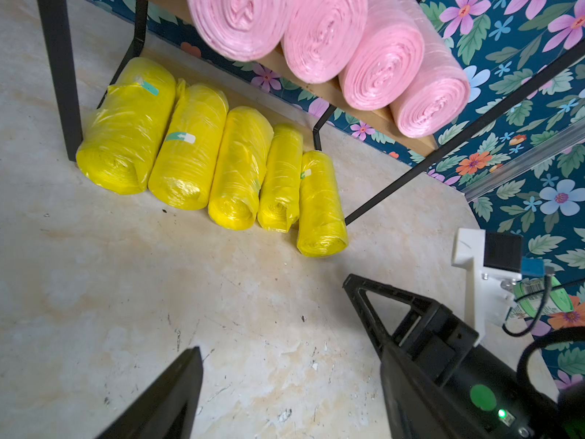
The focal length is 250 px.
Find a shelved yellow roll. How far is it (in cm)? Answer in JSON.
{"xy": [185, 165], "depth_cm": 22.4}
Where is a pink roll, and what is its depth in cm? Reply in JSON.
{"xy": [321, 38], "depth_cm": 12.5}
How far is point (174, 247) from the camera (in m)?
0.242
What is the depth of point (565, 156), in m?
0.639
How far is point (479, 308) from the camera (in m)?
0.185
